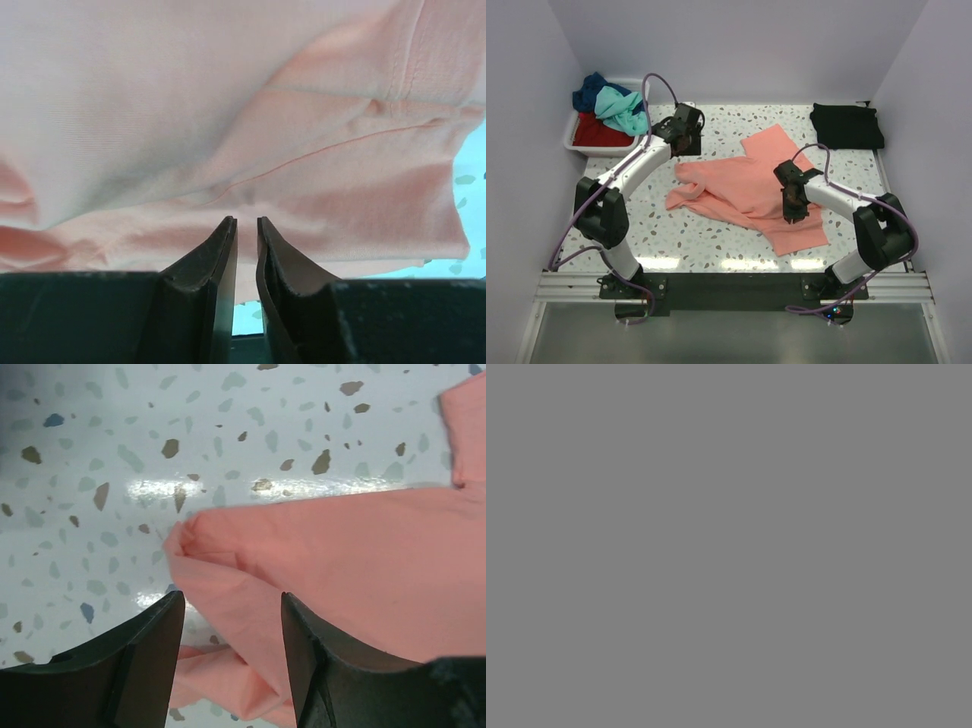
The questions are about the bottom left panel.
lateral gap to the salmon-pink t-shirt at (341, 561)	Right by 10.0 cm
